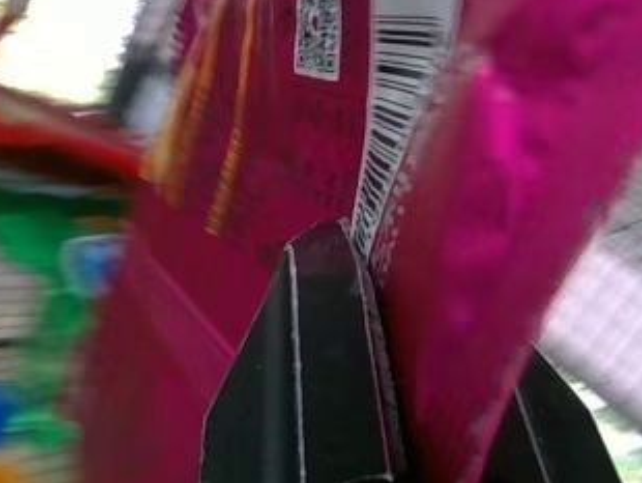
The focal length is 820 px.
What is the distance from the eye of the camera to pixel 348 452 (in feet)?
0.205

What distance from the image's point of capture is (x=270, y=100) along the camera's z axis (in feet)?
0.436

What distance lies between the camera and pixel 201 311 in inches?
5.91

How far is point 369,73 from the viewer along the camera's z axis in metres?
0.100

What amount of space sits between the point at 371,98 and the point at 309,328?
0.123ft

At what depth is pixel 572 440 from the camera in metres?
0.069

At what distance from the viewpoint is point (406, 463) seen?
6.9 centimetres

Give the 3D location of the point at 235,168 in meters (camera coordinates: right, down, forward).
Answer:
(-0.016, -0.013, 0.145)

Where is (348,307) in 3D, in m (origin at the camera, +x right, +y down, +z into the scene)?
(0.002, 0.006, 0.075)

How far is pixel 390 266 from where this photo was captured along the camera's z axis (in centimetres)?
7.9

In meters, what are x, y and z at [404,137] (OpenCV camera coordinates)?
(0.008, -0.011, 0.084)

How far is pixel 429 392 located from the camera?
69 mm

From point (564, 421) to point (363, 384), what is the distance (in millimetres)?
17

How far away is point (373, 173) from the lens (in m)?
0.094
